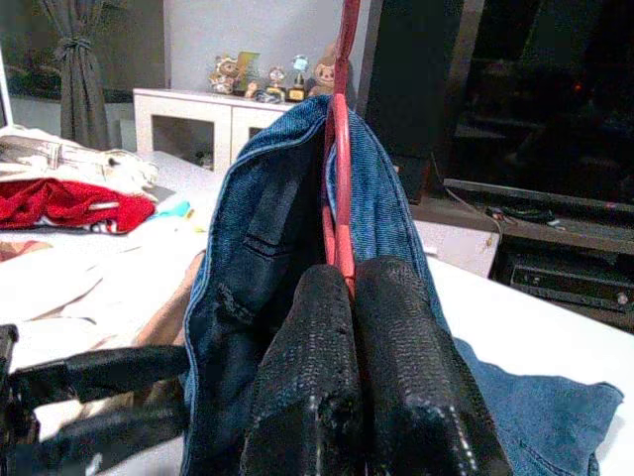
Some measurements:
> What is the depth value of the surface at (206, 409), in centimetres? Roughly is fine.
21 centimetres
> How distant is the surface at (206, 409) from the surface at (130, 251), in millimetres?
279 millimetres
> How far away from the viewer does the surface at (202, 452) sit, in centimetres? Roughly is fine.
21 centimetres
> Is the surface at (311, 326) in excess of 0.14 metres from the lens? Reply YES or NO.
NO
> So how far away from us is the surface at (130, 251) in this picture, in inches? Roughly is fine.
17 inches
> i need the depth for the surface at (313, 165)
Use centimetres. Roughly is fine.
18 centimetres
